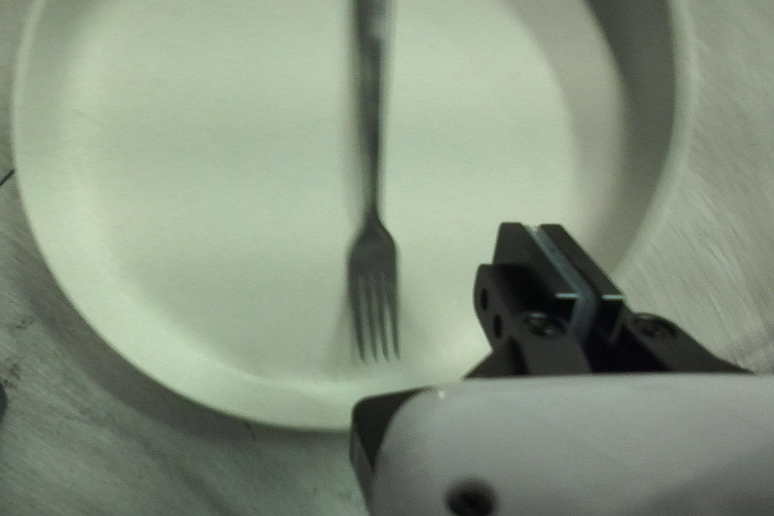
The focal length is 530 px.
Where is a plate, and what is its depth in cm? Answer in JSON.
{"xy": [184, 140], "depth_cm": 19.0}
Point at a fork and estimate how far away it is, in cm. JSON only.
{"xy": [373, 257], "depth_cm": 22.0}
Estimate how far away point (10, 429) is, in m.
0.26
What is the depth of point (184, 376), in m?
0.23
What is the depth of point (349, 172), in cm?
20.0
